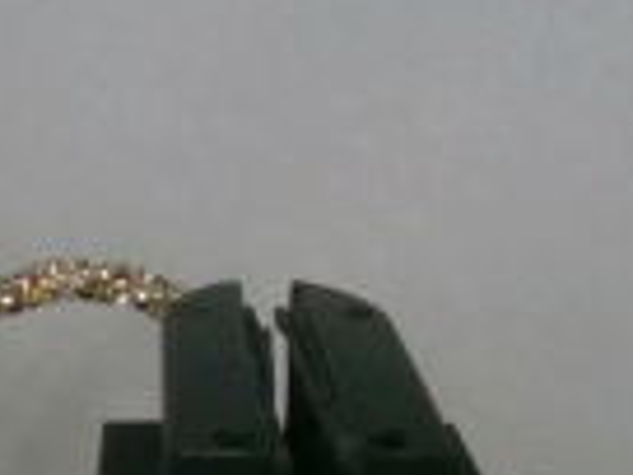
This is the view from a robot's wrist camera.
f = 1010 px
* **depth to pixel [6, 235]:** 0.152 m.
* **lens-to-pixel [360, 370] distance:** 0.088 m.
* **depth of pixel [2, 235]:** 0.152 m.
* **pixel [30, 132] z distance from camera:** 0.161 m.
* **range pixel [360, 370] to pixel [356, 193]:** 0.081 m.
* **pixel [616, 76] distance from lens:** 0.187 m.
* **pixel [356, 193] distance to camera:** 0.167 m.
